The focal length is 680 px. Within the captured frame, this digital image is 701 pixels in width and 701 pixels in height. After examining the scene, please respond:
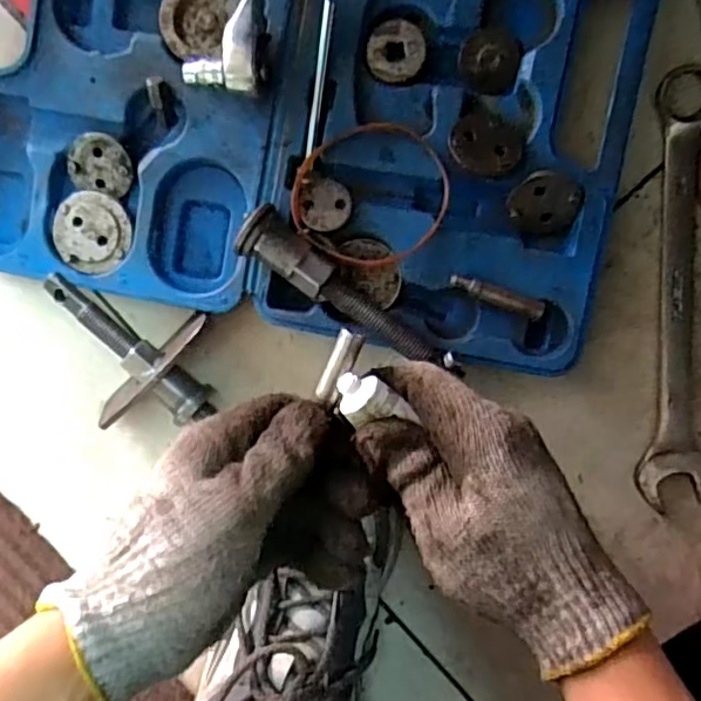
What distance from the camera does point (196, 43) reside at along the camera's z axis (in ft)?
1.33

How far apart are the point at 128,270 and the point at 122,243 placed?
0.02 m

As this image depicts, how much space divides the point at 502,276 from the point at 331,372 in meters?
0.14

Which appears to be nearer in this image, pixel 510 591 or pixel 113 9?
pixel 510 591

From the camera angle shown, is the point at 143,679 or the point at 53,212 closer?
the point at 143,679

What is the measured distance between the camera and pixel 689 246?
0.40 meters

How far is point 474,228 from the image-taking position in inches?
15.45

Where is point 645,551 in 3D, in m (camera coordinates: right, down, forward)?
(0.184, 0.126, 0.422)

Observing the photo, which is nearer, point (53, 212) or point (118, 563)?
point (118, 563)

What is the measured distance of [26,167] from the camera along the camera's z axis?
426mm

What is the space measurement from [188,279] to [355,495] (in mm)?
192

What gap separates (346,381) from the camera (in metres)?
0.30

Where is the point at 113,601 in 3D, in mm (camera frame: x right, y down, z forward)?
(-90, 96, 257)

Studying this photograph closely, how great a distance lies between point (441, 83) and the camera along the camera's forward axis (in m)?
0.39

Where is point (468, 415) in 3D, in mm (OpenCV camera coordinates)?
(50, 28, 286)

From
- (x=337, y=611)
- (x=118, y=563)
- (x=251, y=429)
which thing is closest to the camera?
(x=118, y=563)

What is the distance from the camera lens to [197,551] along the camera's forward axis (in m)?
0.26

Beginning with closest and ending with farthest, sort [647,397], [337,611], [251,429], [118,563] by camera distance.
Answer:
[118,563], [251,429], [337,611], [647,397]

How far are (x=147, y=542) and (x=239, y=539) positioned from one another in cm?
3.6

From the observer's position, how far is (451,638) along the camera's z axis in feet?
1.43

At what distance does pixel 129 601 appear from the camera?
10.13 inches

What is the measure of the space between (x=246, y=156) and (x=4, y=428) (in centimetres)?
24.8

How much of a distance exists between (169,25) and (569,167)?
248mm
